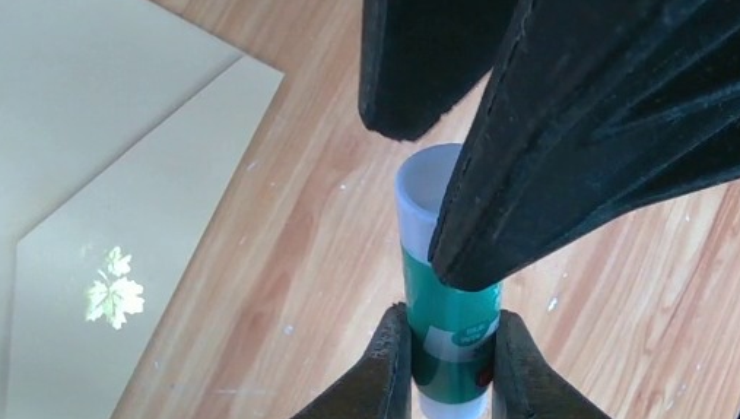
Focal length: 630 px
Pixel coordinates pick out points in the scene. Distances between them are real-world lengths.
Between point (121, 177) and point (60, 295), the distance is 5.4 centimetres.
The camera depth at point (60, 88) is 27.6 centimetres.
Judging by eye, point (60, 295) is 27.5 centimetres from the camera.
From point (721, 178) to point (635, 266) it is 25.4 centimetres.
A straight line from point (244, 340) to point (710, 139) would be 23.9 centimetres long.
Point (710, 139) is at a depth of 8.2 centimetres.
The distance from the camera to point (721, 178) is 8.3 centimetres.
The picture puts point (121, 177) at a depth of 27.8 centimetres.
